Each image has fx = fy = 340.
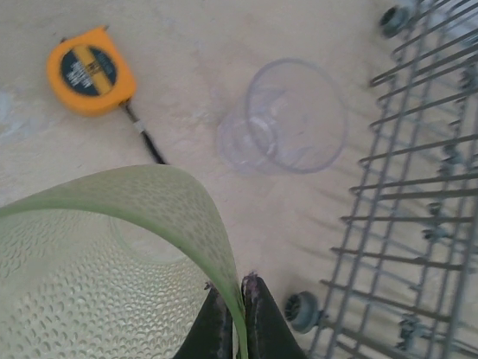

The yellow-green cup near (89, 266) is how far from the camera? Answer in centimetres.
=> approximately 13.0 centimeters
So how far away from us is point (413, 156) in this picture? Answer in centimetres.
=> approximately 39.8 centimeters
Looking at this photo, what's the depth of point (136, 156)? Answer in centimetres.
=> approximately 28.0 centimeters
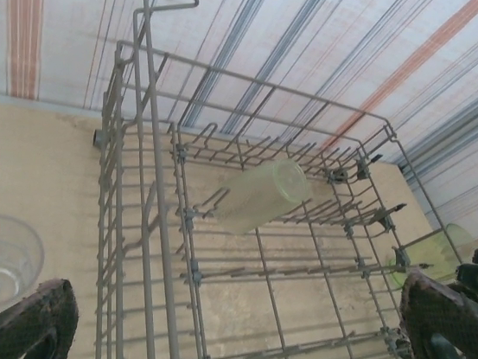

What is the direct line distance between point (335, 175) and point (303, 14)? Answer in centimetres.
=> approximately 32.6 centimeters
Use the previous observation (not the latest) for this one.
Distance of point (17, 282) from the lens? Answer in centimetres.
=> approximately 10.9 centimeters
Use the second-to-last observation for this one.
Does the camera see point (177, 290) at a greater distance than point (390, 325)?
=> no
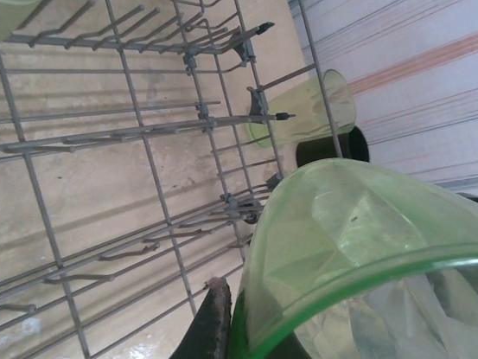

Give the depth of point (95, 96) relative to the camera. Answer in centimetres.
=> approximately 34.0 centimeters
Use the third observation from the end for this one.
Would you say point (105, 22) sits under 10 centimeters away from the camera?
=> no
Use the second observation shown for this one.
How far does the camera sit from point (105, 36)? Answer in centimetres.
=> approximately 45.0 centimeters
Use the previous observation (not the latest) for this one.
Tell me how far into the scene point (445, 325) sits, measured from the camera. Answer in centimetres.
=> approximately 7.6 centimeters
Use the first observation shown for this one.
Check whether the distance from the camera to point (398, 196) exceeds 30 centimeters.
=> yes
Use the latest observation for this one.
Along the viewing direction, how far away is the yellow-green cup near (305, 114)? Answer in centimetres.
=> approximately 42.4 centimeters
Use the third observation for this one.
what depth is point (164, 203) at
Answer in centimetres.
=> approximately 34.5 centimeters
